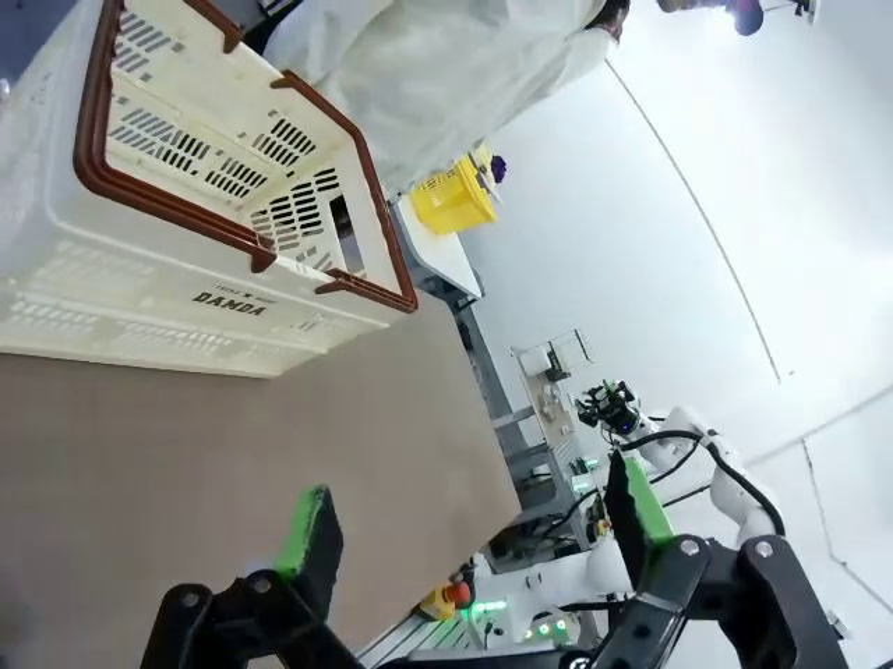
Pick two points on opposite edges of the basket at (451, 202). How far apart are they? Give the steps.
Physical size: about 21.9 cm
Opposite edges: (419, 216), (481, 187)
Size in the image = sqrt((481 - 419)^2 + (216 - 187)^2) = 68 px
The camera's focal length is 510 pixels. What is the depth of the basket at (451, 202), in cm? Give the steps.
Distance from the camera = focal length * physical size / size in the image = 510 * 21.9 / 68 = 164.2 cm
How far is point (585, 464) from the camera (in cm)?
296.4
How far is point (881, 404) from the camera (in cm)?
315.6
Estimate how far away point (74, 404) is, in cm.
32.4
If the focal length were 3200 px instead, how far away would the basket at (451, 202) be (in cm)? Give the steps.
Distance from the camera = focal length * physical size / size in the image = 3200 * 21.9 / 68 = 1030.6 cm
